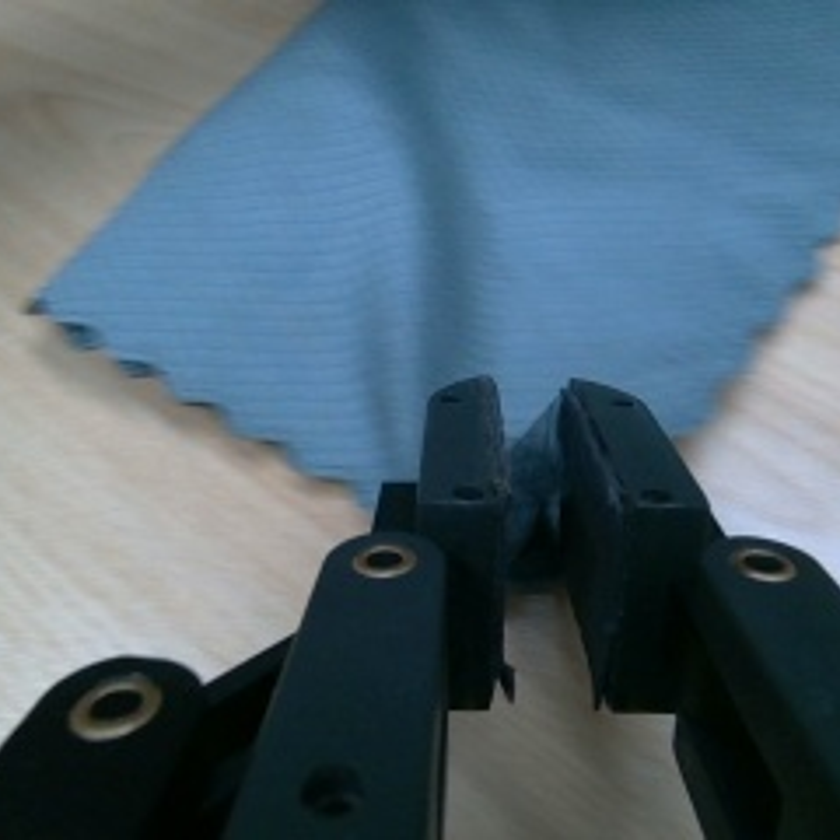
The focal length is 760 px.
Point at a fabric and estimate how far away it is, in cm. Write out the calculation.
Location: (516, 190)
Edge pixels: (85, 246), (817, 246)
Apparent size = 817 - 85 = 732 px
Actual size ≈ 13.9 cm
Depth = focal length * actual size / apparent size = 760 * 13.9 / 732 = 14.4 cm
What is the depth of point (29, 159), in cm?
17.7
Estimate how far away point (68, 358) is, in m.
0.144
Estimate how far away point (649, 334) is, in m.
0.129
